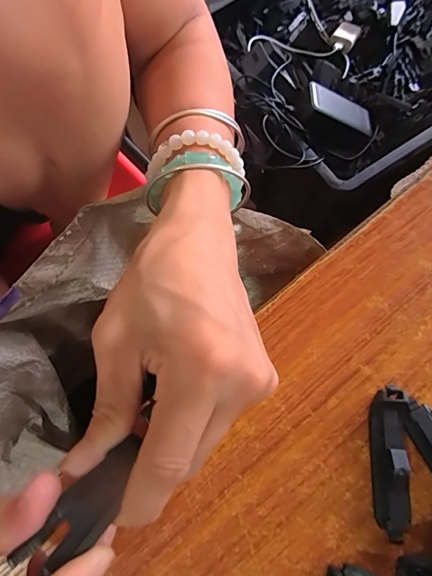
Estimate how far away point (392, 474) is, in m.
0.205
